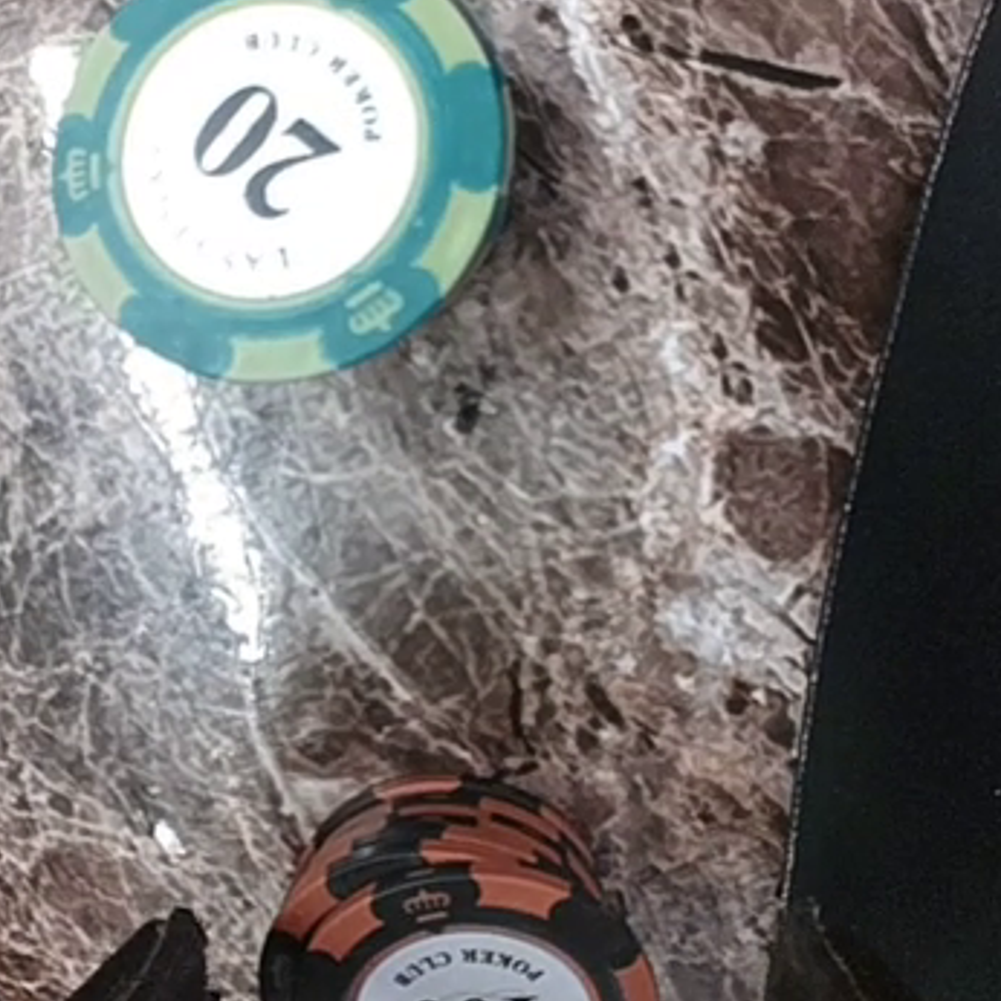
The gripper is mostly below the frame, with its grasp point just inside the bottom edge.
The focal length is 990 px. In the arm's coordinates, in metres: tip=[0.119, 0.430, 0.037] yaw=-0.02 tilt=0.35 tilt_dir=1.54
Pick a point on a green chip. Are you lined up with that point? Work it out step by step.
Green chip: at (287, 134)
Going straight down, the gripper lands at: (492, 973)
Offset right in the picture ≈ -0.016 m
Offset up in the picture ≈ 0.081 m
Picture right, in the arm's axes = (cos(yaw), sin(yaw)) = (cos(-0.02), sin(-0.02)) = (1.000, -0.020)
Picture up, in the arm's axes = (-sin(yaw), cos(yaw)) = (0.020, 1.000)
Move = offset right * picture right + offset up * picture up = -0.016 * (1.000, -0.020) + 0.081 * (0.020, 1.000) = (-0.014, 0.081) m
Target = tip + move = (0.119, 0.430) + (-0.014, 0.081) = (0.105, 0.511) m
Length of the move = sqrt((-0.014)^2 + 0.081^2) = 0.082 m
Lined up (within 0.02 m)? 0.082 >= 0.02, so no
